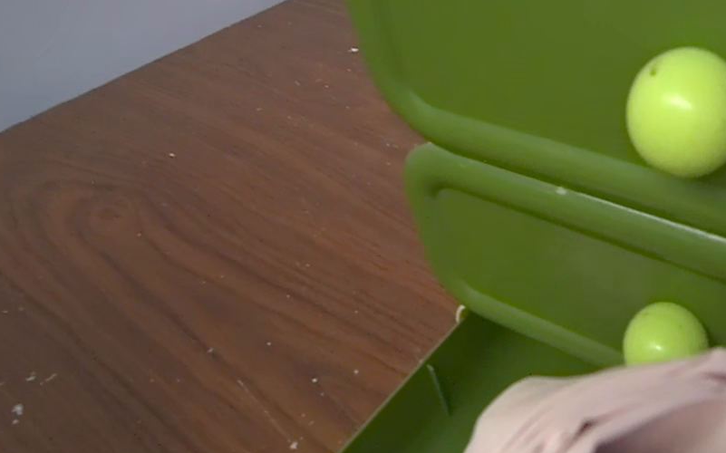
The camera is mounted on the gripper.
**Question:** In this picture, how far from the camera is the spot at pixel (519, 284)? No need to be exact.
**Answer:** 0.19 metres

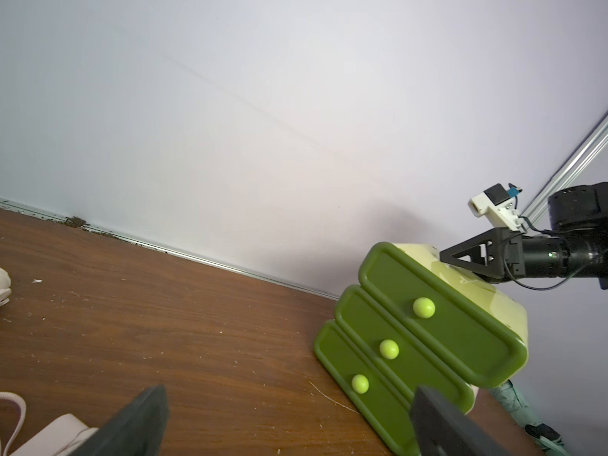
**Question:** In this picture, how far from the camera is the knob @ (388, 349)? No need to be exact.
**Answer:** 0.34 metres

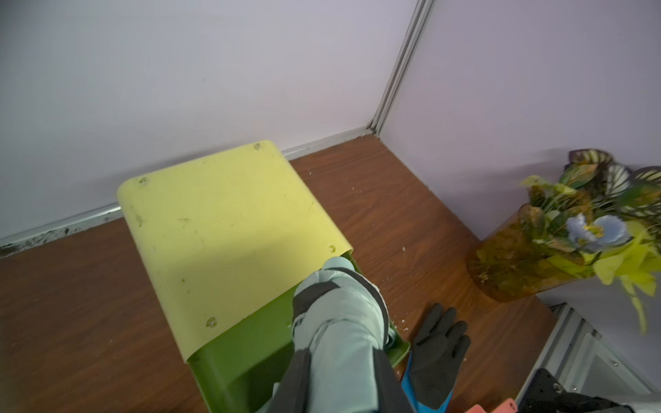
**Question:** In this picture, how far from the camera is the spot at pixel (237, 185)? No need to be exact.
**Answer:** 0.28 metres

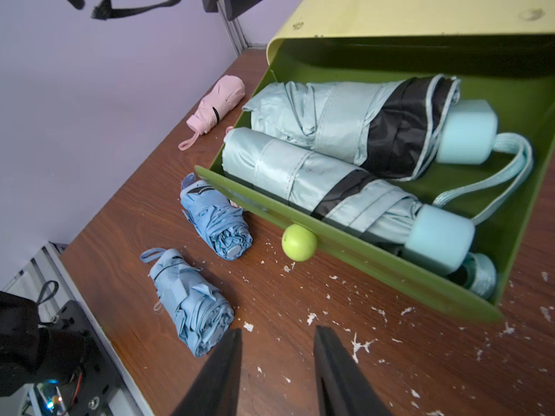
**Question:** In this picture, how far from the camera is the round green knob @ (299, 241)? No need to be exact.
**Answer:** 0.15 metres

